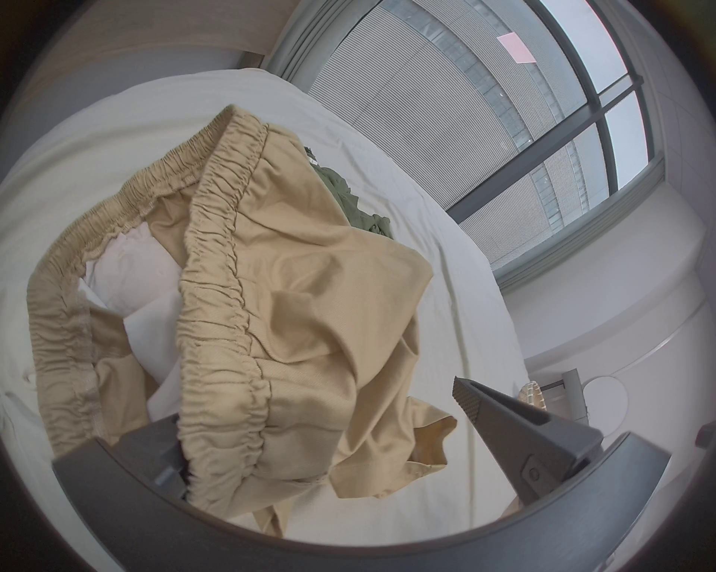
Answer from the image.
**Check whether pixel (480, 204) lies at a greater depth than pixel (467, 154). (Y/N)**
Y.

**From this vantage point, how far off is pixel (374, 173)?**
About 0.58 m.

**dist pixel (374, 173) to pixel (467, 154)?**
About 1.08 m.

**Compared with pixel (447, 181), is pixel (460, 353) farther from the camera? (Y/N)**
N.

